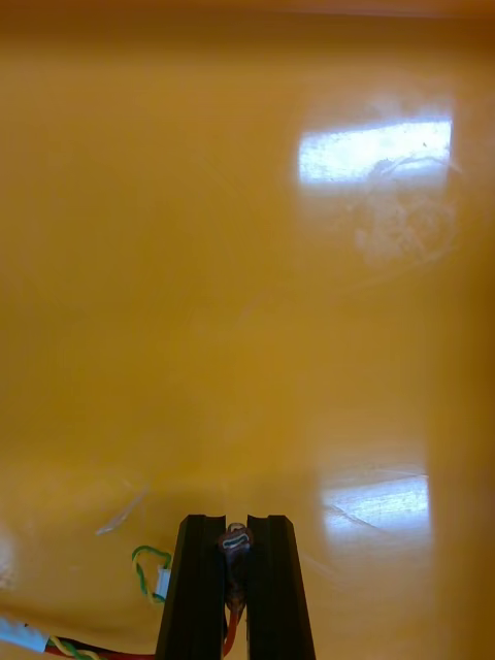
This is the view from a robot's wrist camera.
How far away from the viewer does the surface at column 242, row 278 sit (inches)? 4.4 inches
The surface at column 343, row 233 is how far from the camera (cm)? 11.5 centimetres
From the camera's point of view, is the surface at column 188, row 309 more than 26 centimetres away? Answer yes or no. No
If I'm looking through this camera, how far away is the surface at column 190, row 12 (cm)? 9.7 centimetres
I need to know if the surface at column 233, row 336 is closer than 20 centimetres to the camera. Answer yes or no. Yes
